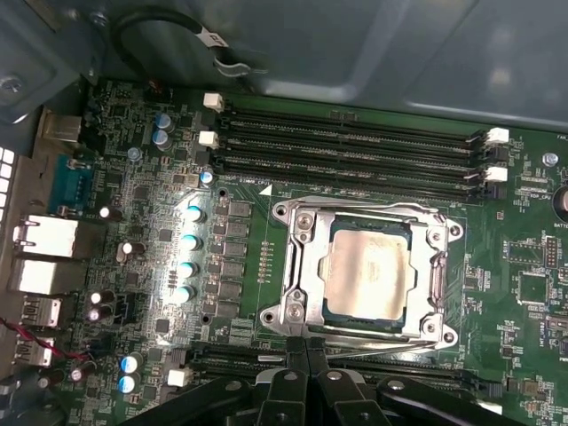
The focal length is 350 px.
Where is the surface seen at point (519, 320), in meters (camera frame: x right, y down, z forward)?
(0.126, 0.055, 0.185)

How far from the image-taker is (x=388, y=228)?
0.18 meters

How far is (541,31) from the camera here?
0.411 ft

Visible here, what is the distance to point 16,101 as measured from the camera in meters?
0.13

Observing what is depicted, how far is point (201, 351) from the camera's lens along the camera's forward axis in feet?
0.55

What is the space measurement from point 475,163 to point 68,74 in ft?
0.64

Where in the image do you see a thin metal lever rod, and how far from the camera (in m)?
(380, 352), 0.179 m

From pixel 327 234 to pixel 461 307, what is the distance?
8.2 centimetres

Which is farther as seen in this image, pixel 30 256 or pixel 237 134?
pixel 237 134

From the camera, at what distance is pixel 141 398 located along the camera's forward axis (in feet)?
0.57

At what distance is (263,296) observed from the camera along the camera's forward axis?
18.2 cm

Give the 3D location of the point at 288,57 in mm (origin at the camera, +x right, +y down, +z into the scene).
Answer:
(3, -75, 165)

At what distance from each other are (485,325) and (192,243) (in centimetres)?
15.8

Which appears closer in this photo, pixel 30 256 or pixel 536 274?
pixel 30 256

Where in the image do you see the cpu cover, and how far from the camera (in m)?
(302,267), 0.180 m

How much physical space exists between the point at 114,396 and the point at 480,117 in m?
0.24

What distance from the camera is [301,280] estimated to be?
17.9 centimetres

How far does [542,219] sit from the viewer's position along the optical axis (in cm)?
19.1
